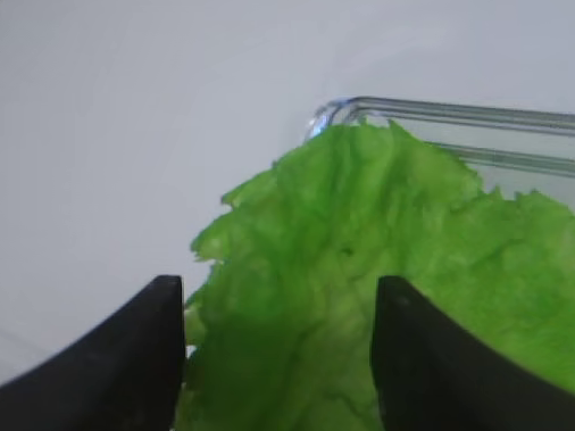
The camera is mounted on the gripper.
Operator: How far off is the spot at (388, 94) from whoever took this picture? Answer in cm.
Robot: about 24.5cm
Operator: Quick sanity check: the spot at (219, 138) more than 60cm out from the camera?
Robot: no
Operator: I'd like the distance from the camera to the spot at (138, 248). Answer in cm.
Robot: about 29.5cm
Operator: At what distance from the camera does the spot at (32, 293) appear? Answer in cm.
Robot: about 32.8cm
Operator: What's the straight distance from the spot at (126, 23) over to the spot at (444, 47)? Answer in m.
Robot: about 0.240m
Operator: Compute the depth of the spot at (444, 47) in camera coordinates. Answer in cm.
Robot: about 23.8cm
